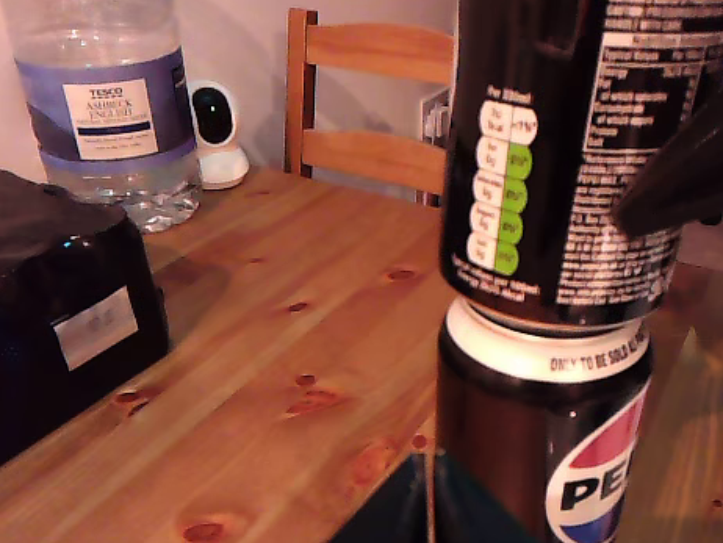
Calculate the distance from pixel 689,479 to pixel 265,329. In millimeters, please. 345 mm
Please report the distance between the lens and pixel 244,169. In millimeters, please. 871 mm
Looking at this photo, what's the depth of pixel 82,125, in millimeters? 686 mm
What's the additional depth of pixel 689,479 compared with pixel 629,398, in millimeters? 248 mm
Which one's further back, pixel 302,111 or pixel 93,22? pixel 302,111
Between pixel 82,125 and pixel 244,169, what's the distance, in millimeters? 219 mm
